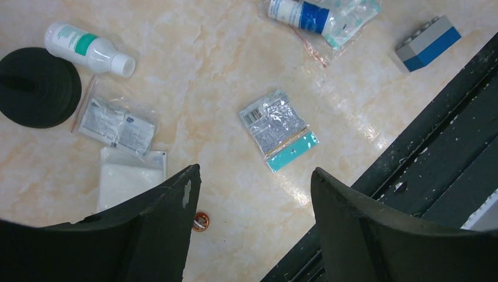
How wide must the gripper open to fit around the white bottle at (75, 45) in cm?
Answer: approx. 4.0 centimeters
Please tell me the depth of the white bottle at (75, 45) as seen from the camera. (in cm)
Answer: approx. 30.7 centimeters
